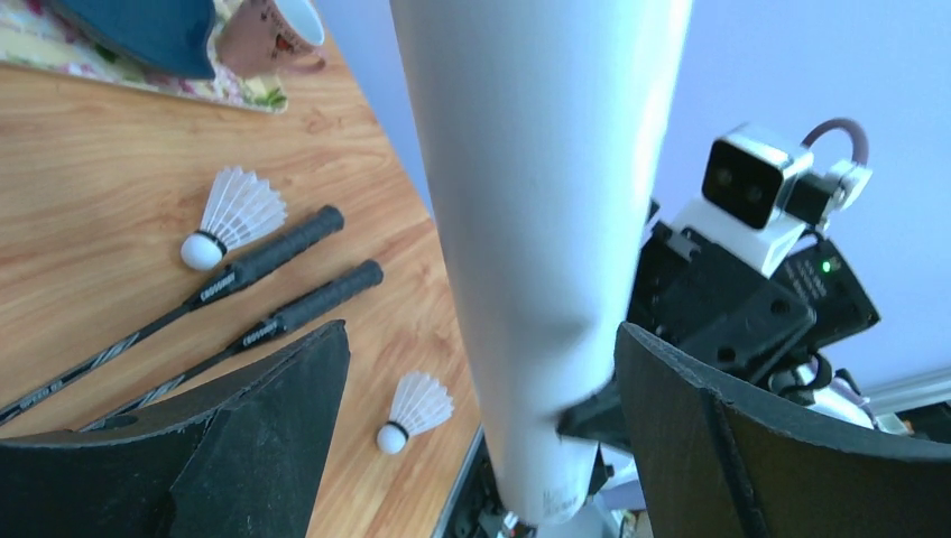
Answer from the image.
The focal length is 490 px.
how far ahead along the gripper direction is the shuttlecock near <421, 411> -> 111 mm
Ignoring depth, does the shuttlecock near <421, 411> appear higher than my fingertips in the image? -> Nope
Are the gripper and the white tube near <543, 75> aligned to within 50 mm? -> Nope
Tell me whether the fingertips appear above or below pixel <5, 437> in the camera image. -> Above
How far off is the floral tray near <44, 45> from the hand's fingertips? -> 381 mm
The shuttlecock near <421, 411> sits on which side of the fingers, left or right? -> Left
